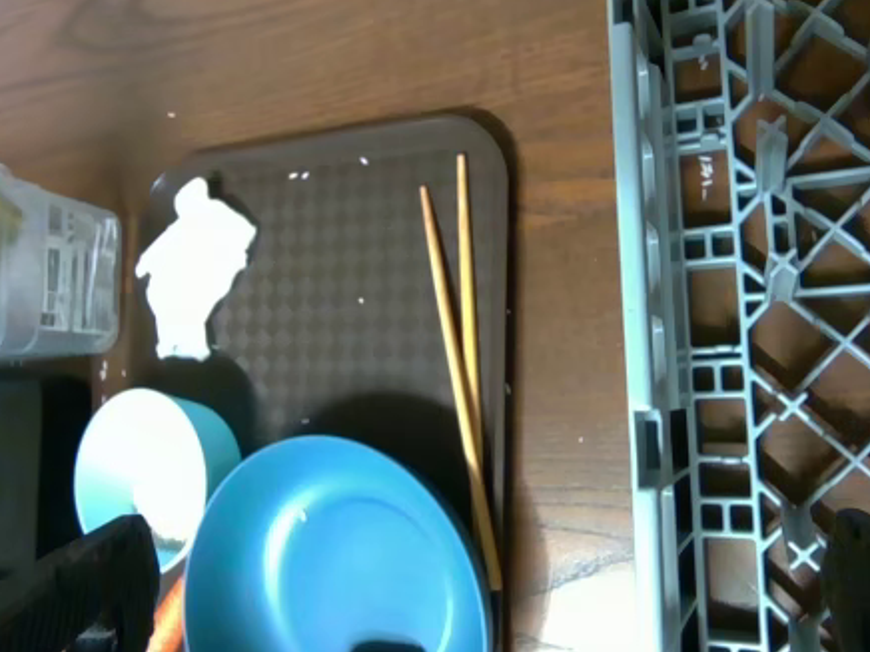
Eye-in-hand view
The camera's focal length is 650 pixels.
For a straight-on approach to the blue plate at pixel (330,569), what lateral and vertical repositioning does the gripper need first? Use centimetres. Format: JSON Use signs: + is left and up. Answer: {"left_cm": 10.5, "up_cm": -23.5}
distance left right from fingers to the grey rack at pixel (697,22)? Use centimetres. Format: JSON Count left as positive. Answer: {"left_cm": -10.4}
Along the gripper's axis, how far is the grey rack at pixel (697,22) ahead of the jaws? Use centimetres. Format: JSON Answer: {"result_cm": 30.1}
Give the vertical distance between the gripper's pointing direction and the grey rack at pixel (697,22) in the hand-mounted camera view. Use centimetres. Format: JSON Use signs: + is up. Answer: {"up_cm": 7.8}
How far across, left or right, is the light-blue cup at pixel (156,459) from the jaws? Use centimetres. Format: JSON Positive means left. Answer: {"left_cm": 24.3}
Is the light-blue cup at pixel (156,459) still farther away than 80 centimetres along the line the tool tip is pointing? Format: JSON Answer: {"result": false}
